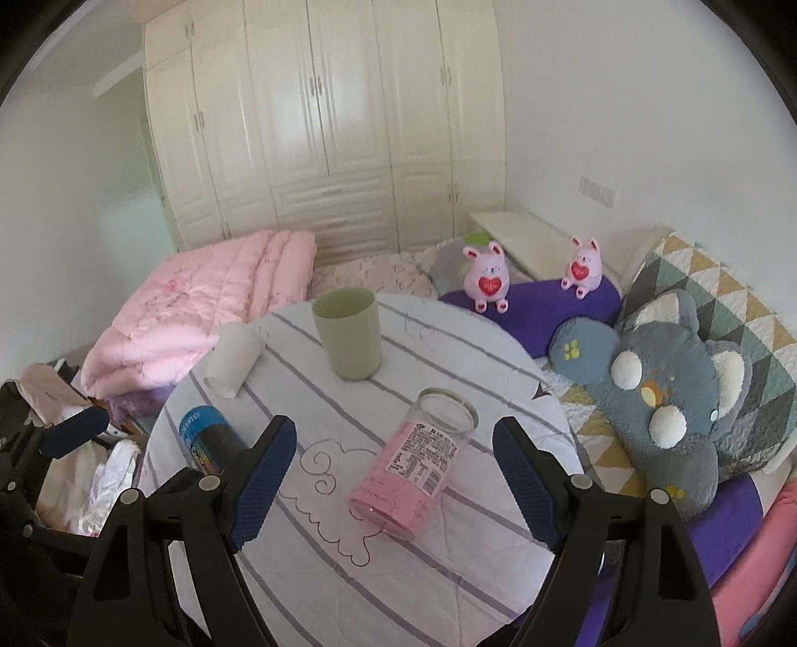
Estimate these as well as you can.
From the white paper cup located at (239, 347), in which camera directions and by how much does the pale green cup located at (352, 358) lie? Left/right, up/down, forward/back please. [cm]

right 15.8 centimeters; down 1.2 centimeters; back 1.9 centimeters

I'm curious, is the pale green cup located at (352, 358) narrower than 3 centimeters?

no

